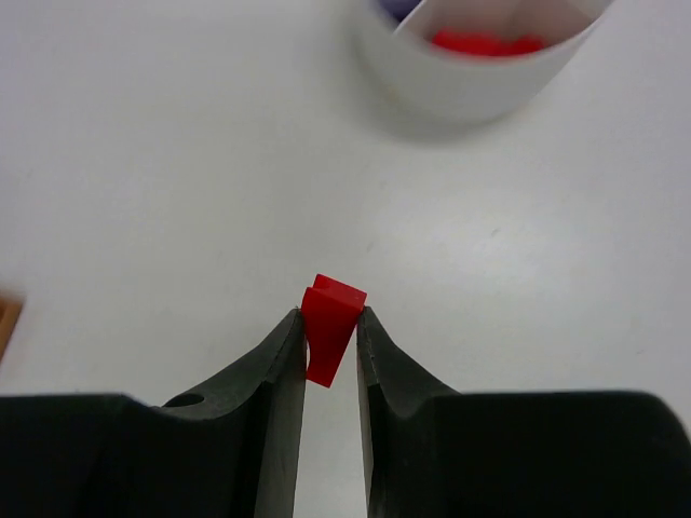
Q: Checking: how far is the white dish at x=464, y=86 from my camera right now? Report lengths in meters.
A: 0.236
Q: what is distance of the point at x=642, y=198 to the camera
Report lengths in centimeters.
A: 29.0
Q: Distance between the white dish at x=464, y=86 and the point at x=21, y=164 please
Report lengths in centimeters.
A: 33.7
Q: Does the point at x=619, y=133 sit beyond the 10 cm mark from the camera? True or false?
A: True
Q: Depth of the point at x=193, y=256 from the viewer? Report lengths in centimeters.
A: 31.3
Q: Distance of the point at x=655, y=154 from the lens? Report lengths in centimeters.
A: 29.2
